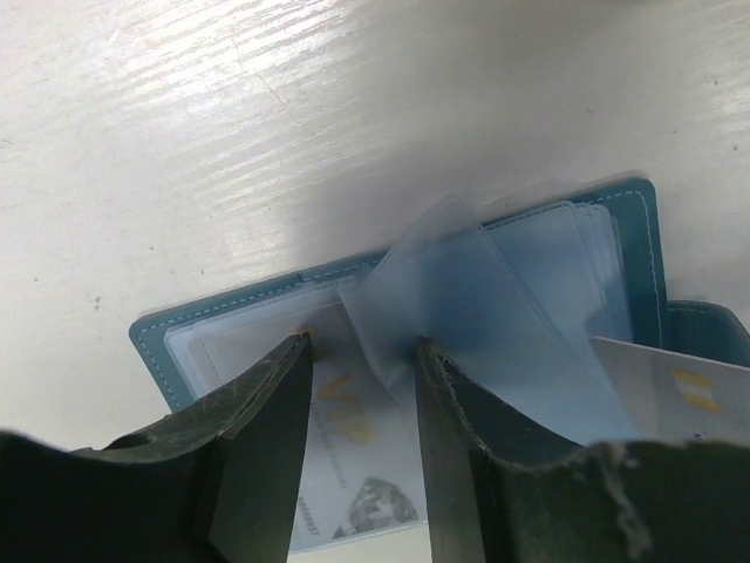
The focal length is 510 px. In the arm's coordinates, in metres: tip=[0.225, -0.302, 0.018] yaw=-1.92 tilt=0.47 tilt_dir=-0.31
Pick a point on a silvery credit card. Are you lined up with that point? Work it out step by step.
Silvery credit card: at (693, 398)
Spot straight below the gripper: (364, 343)
Gap right in the picture ≈ 0.083 m
Gap up in the picture ≈ -0.001 m
Picture right, in the arm's axes = (cos(yaw), sin(yaw)) = (cos(-1.92), sin(-1.92)) = (-0.342, -0.940)
Picture up, in the arm's axes = (-sin(yaw), cos(yaw)) = (0.940, -0.342)
Move = gap right * picture right + gap up * picture up = 0.083 * (-0.342, -0.940) + (-0.001) * (0.940, -0.342) = (-0.029, -0.078) m
New position = tip + move = (0.225, -0.302) + (-0.029, -0.078) = (0.196, -0.380) m
Distance to move = sqrt((-0.029)^2 + (-0.078)^2) = 0.083 m
Lined up (within 0.02 m)? 0.083 >= 0.02, so no
